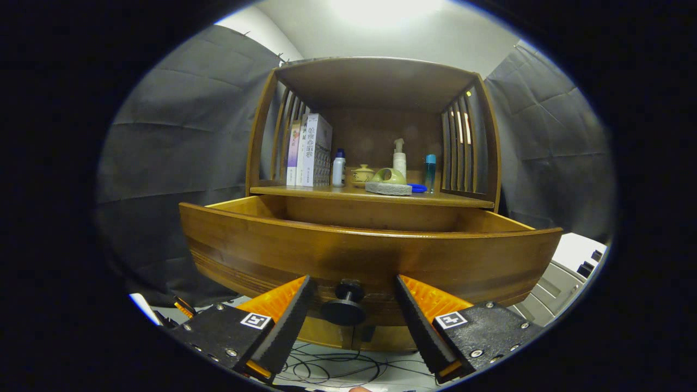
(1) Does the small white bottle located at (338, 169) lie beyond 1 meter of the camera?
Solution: No.
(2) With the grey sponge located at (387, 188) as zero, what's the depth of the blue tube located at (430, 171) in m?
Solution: The gap is 0.222 meters.
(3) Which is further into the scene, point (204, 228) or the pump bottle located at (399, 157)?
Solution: The pump bottle located at (399, 157) is deeper.
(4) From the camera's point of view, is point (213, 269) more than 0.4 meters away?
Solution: No.
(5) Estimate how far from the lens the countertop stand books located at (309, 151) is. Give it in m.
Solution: It's about 0.470 meters away.
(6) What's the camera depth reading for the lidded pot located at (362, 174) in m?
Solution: Depth: 0.537 meters.
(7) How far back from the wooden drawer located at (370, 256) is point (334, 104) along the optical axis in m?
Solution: Point (334, 104) is farther by 0.442 meters.
